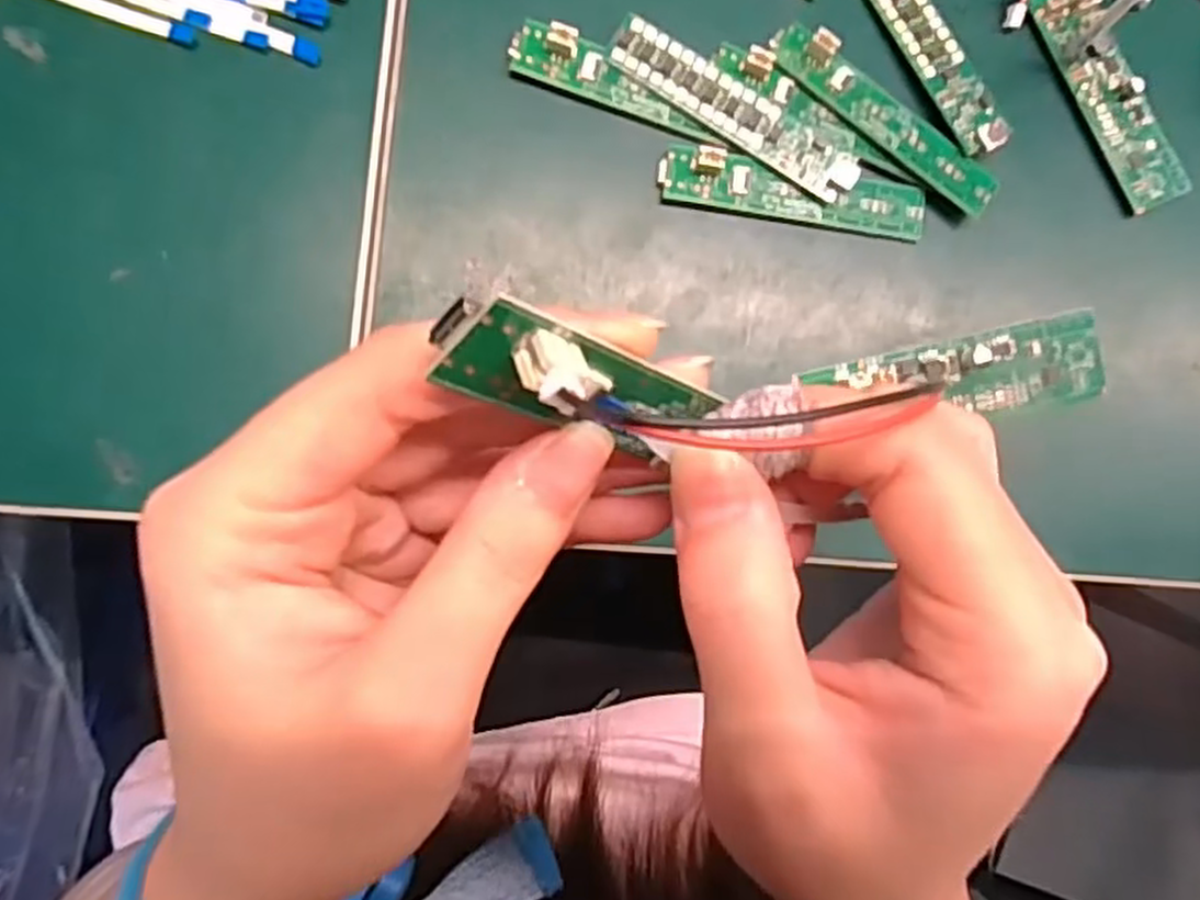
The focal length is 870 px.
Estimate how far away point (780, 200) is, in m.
0.27
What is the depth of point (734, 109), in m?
0.26
